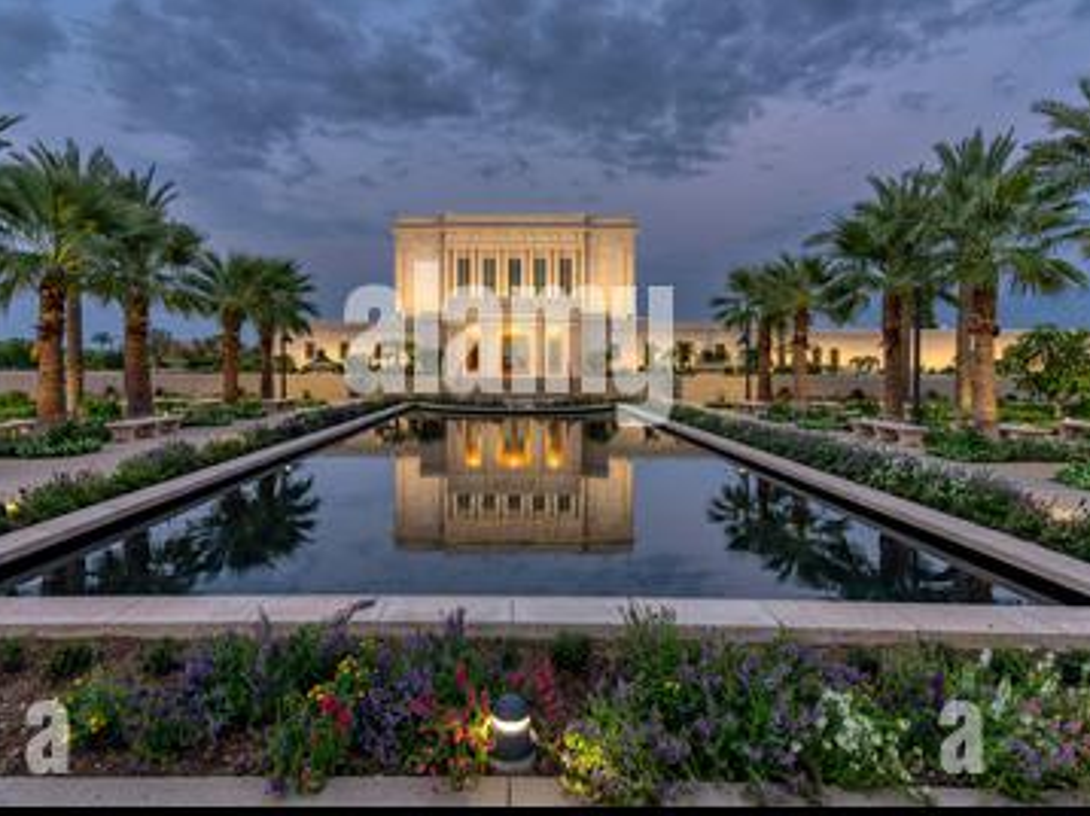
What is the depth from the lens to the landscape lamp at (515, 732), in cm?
310.7
